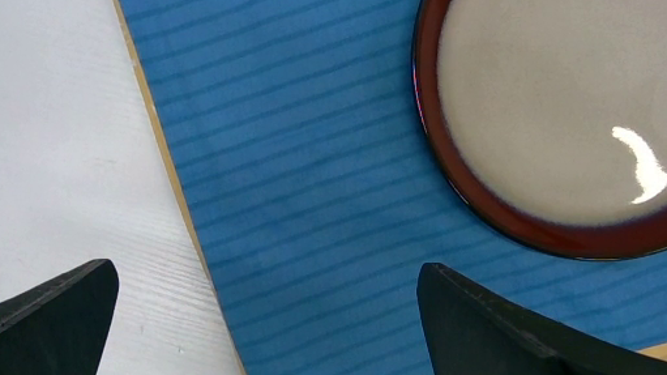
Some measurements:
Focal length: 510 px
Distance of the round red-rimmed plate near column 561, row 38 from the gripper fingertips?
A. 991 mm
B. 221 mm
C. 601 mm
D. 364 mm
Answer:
B
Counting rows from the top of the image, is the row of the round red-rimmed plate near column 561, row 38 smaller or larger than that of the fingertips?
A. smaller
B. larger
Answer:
A
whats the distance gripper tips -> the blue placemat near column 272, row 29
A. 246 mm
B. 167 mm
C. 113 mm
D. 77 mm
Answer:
B
